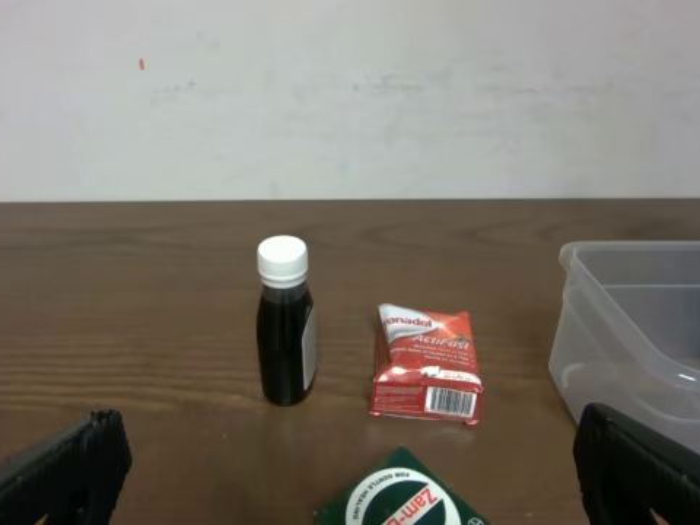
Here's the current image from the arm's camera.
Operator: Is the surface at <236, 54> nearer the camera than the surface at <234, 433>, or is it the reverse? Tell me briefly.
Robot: Going with the surface at <234, 433>.
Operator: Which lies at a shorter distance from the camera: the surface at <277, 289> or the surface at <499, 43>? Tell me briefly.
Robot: The surface at <277, 289> is the nearer one.
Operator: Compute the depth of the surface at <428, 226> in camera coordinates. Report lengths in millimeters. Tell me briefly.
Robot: About 558 mm from the camera.
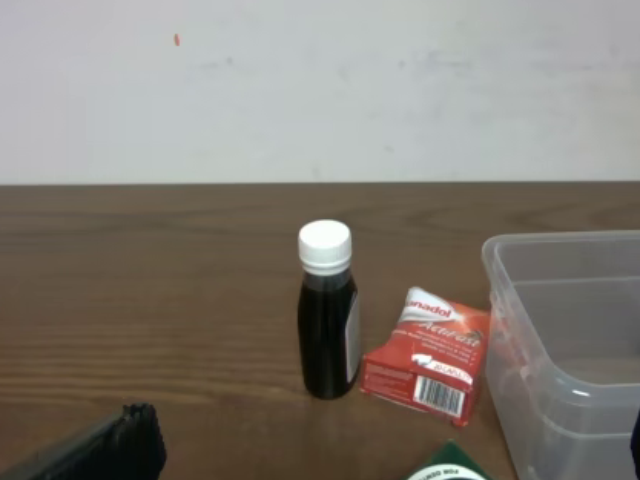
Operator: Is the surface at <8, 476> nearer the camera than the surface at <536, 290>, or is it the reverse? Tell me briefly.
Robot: Going with the surface at <8, 476>.
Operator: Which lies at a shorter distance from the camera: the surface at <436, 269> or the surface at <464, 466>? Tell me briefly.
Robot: The surface at <464, 466> is the nearer one.
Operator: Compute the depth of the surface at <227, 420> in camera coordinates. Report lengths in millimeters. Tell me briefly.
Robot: About 316 mm from the camera.
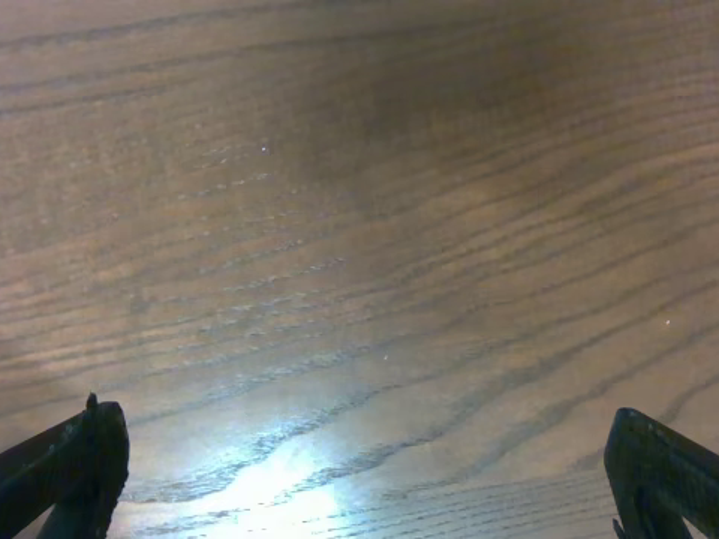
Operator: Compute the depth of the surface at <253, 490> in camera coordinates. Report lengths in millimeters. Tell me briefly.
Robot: About 212 mm from the camera.
